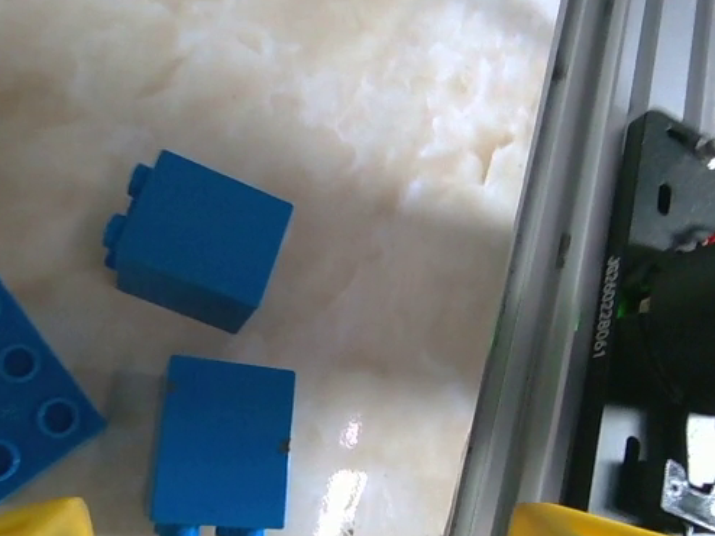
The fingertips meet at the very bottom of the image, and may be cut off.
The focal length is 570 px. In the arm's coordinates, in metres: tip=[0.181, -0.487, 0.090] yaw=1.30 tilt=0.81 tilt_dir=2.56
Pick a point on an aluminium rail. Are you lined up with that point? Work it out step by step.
Aluminium rail: pixel (523, 406)
Spot straight below the gripper: (242, 520)
Error right in the image ~ 0.106 m
Error up in the image ~ 0.037 m
Image right, in the arm's axes = (cos(yaw), sin(yaw)) = (cos(1.30), sin(1.30)) = (0.267, 0.964)
Image up, in the arm's axes = (-sin(yaw), cos(yaw)) = (-0.964, 0.267)
Move = error right * image right + error up * image up = 0.106 * (0.267, 0.964) + 0.037 * (-0.964, 0.267) = (-0.007, 0.112) m
New position = tip + move = (0.181, -0.487) + (-0.007, 0.112) = (0.174, -0.375) m
Distance to move = sqrt((-0.007)**2 + 0.112**2) = 0.112 m
Lined up (within 0.02 m)? 0.112 >= 0.02, so no
